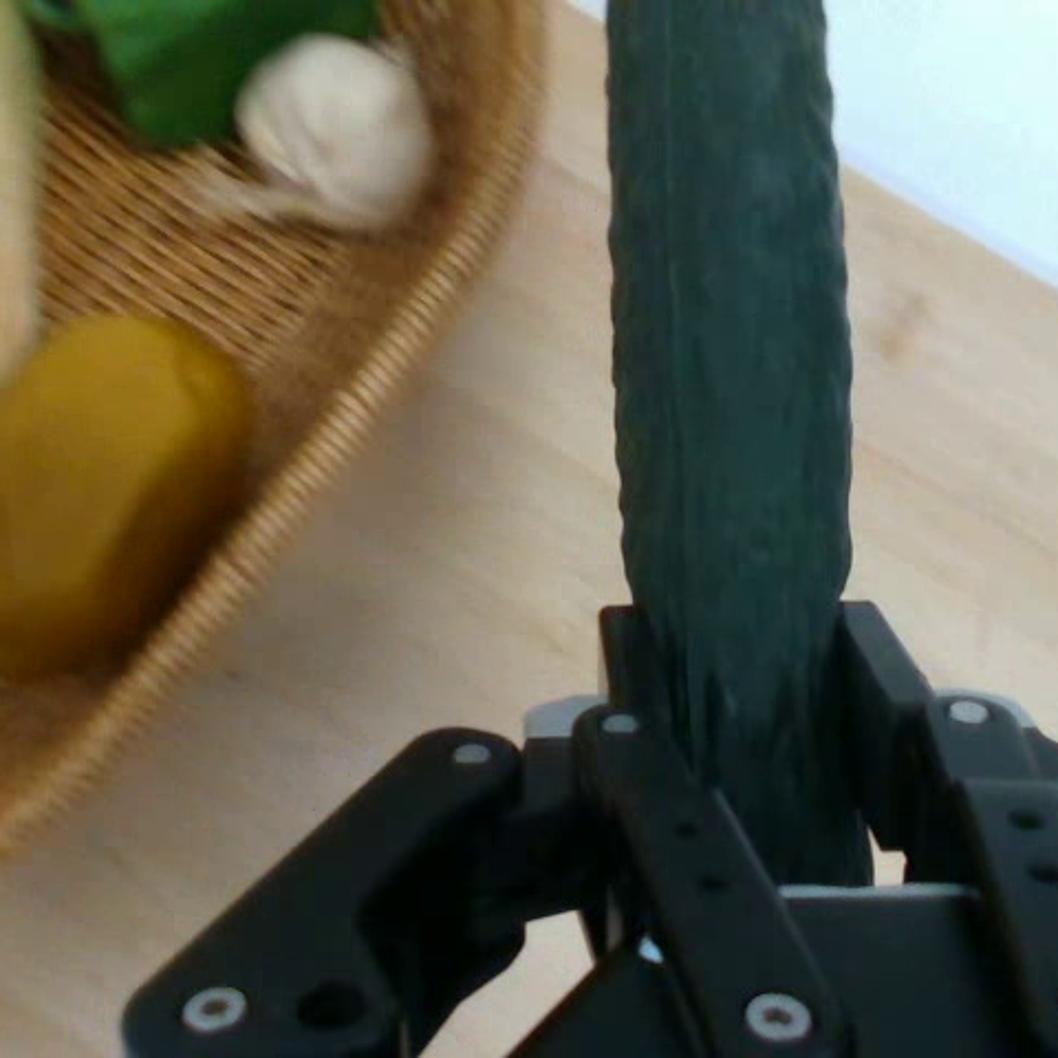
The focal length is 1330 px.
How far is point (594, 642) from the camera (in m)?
0.361
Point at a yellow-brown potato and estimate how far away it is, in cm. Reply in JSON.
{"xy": [98, 486], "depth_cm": 29.7}
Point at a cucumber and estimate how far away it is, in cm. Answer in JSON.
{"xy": [726, 225], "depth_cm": 17.7}
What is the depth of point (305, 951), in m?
0.109
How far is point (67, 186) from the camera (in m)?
0.372
